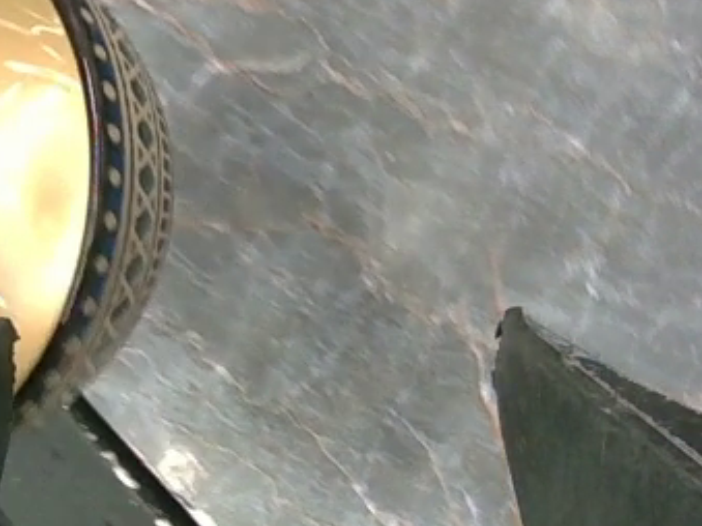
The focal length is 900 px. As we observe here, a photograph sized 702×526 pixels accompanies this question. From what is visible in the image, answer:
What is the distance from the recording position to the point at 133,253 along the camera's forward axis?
0.150 meters

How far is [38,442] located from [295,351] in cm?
9.1

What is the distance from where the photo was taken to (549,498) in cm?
12.4

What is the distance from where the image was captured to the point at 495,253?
10.41 inches

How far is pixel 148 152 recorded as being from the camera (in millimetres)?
155

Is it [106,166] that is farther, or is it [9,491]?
[9,491]

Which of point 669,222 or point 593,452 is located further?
point 669,222

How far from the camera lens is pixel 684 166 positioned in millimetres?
258

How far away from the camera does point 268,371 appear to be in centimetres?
27.2

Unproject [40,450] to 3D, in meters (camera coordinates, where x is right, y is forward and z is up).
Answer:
(-0.101, 0.283, -0.061)

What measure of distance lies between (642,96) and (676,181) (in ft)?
0.088

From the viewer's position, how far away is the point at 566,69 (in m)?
0.271

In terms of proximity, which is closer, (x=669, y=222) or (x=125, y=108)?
(x=125, y=108)

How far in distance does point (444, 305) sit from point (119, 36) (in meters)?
0.136

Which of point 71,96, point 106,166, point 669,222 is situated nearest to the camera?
point 106,166

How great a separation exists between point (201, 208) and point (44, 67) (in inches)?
4.02

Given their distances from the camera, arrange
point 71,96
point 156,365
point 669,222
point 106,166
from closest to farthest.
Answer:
point 106,166, point 71,96, point 669,222, point 156,365

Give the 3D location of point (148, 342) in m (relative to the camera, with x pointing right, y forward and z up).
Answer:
(-0.065, 0.282, -0.025)

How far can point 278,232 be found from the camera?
11.04 inches

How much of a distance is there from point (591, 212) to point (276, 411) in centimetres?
10.8

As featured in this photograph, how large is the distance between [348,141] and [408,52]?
0.034 m

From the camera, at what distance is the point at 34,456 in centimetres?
28.2

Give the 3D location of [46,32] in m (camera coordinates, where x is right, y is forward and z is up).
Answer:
(-0.065, 0.185, 0.049)
